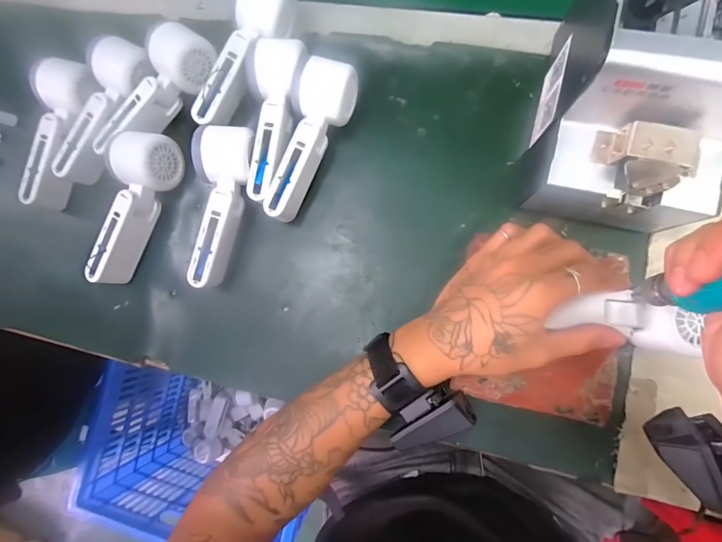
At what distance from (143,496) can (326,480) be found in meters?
0.69

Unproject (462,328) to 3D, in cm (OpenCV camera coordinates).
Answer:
(7.7, 4.3, 26.9)

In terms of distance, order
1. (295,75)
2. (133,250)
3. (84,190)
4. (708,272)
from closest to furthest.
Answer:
(708,272) < (295,75) < (133,250) < (84,190)

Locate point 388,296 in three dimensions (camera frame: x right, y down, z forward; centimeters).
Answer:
(2.8, 2.7, 36.9)

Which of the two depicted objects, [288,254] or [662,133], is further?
[288,254]

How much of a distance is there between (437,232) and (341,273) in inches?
4.29

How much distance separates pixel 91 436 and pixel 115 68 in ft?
2.24

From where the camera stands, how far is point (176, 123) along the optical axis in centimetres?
40.0

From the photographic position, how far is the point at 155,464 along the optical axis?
86.8 cm

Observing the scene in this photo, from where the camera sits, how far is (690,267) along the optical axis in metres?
0.19

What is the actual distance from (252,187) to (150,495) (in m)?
0.78

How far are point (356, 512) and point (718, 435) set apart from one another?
13.32 inches

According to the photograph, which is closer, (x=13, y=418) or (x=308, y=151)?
(x=308, y=151)

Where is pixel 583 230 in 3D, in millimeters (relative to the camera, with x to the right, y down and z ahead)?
(218, -39, 348)

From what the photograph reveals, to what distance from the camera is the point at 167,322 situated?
39.0cm

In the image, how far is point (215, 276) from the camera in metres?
0.36

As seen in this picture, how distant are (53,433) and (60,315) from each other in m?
0.40

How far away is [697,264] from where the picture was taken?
0.19m

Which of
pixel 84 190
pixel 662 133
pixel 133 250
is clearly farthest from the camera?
pixel 84 190

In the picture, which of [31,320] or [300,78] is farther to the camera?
[31,320]

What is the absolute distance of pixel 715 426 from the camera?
237mm

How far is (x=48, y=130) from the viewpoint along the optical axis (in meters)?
0.38

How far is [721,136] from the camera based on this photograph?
26.8 centimetres
